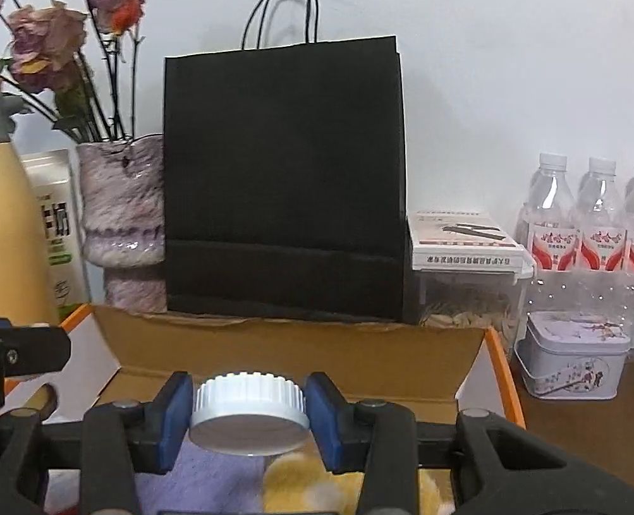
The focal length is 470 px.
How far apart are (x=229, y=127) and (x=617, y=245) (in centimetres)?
43.2

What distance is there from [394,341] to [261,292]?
0.19 meters

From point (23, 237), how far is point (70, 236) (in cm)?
14.9

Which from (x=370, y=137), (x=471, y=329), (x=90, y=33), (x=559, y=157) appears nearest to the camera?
(x=471, y=329)

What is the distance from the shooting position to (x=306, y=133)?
43.3 centimetres

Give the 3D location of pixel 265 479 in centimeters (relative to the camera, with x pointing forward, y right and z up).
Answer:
(22.6, -2.4, -11.6)

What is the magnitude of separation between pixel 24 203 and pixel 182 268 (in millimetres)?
193

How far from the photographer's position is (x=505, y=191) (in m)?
0.51

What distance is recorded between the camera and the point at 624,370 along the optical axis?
44.7 cm

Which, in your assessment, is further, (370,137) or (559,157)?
(559,157)

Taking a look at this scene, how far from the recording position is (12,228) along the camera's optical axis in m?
0.34

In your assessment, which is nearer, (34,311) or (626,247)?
(34,311)

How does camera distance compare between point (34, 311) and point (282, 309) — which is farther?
point (282, 309)

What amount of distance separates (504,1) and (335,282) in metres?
0.37

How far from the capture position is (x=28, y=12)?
0.35 meters

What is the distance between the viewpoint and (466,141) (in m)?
0.50

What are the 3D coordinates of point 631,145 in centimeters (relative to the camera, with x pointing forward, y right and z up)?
(45.1, 37.3, 13.0)

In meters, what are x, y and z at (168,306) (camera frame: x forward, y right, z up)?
(0.515, -0.168, -0.055)

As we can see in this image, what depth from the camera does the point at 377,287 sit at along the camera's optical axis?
44.5 cm

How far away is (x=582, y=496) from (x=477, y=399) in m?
0.27

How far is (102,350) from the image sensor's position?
370 millimetres

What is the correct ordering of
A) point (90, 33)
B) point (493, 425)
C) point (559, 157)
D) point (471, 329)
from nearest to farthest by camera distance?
point (493, 425) < point (471, 329) < point (559, 157) < point (90, 33)

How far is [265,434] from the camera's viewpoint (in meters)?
0.12
